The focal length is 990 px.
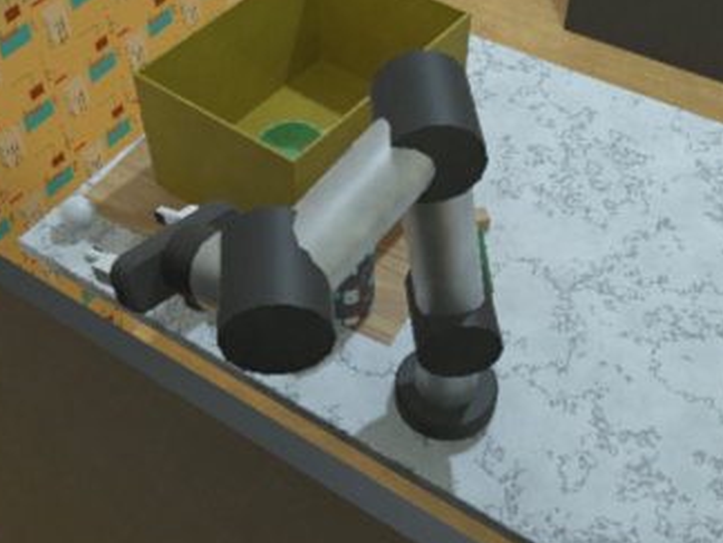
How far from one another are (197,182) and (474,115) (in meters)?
0.644

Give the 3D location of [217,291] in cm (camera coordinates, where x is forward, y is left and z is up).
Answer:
(83.7, 12.2, -1.7)

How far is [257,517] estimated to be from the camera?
0.721m

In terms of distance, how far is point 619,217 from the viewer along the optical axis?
1474 millimetres

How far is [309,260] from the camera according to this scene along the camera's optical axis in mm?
815

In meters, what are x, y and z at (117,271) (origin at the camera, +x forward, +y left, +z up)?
(0.882, 0.220, 0.000)

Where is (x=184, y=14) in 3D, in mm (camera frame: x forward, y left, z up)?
(1986, 363, 526)

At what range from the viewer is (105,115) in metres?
1.912

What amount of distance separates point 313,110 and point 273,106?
0.227 feet

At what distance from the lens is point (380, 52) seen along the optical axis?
161.3 cm

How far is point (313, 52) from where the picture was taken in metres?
1.696

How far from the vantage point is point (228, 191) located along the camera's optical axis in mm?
1392

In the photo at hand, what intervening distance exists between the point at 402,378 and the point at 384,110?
0.453 meters

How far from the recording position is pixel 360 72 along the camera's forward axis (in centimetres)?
167.8

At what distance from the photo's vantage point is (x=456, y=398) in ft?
3.968
